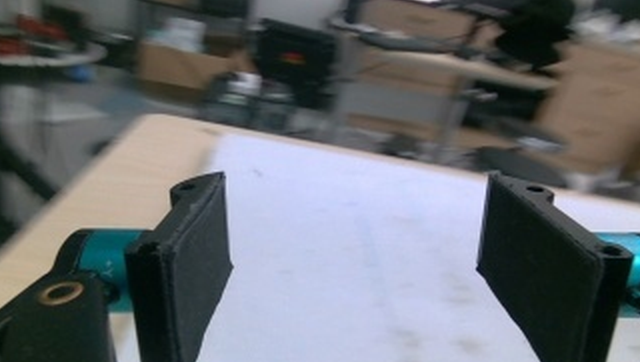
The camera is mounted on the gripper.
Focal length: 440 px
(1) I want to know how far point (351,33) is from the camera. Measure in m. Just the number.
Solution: 1.59
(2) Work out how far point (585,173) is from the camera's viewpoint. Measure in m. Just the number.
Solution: 3.06
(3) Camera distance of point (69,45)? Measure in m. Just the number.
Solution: 2.41
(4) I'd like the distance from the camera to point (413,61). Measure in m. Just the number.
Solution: 1.50
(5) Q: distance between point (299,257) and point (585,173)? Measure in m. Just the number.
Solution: 3.34
